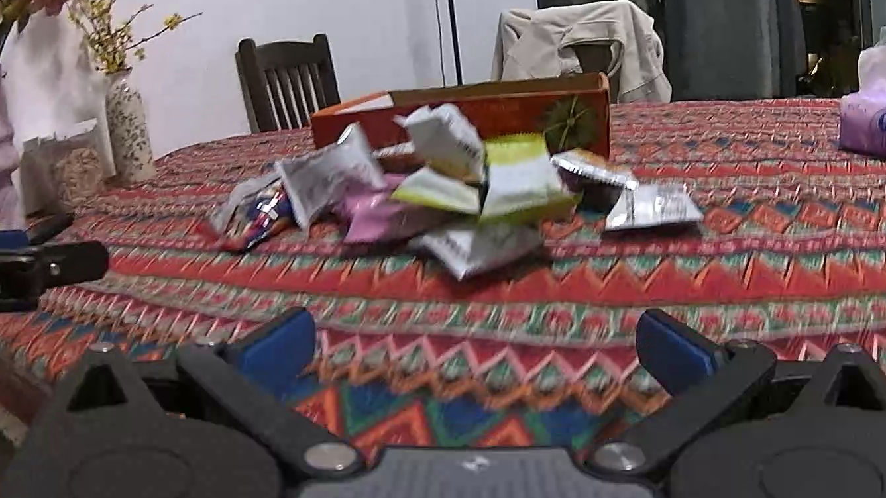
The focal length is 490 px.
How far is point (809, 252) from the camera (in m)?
0.23
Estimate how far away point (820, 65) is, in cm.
307.7
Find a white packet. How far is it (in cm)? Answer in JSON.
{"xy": [444, 138], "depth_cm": 32.1}
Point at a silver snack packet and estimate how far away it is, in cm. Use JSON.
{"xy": [647, 206], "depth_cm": 30.0}
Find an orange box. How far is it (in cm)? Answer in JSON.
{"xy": [562, 108], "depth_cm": 46.6}
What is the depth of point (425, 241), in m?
0.29
